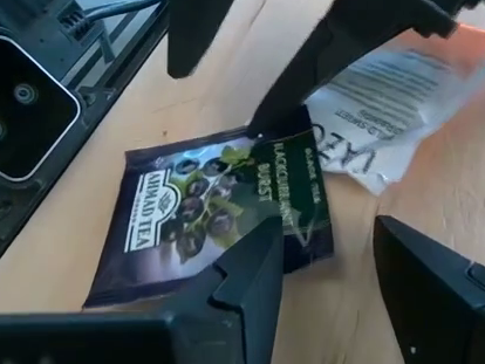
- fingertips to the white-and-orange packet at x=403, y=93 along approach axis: 4.0 cm
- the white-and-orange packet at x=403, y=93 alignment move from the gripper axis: Right 2.7 cm and up 3.2 cm
